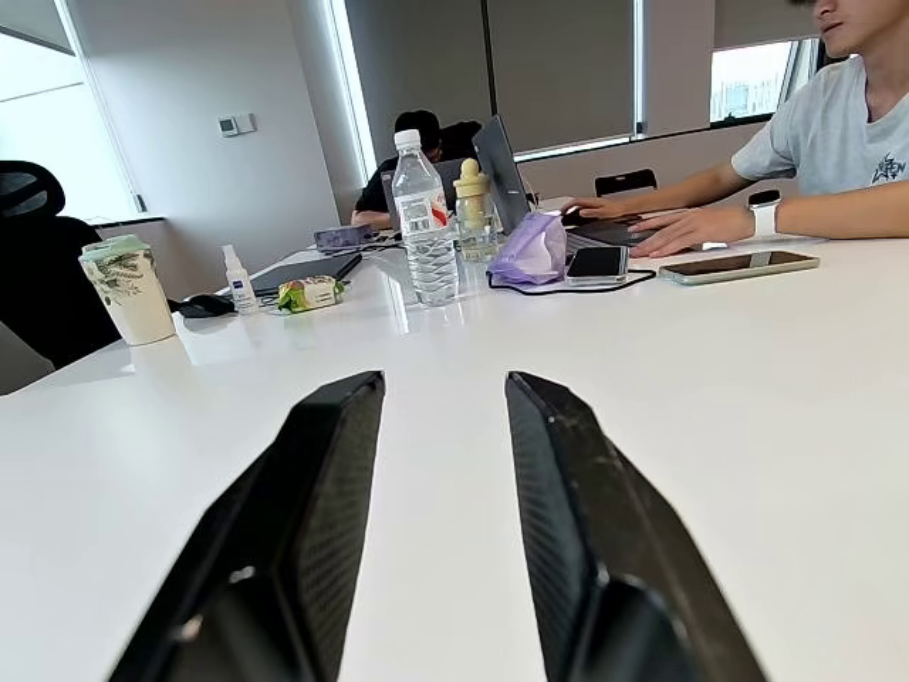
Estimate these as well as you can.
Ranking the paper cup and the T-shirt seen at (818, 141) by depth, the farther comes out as the T-shirt.
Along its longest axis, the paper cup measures 15.7 centimetres.
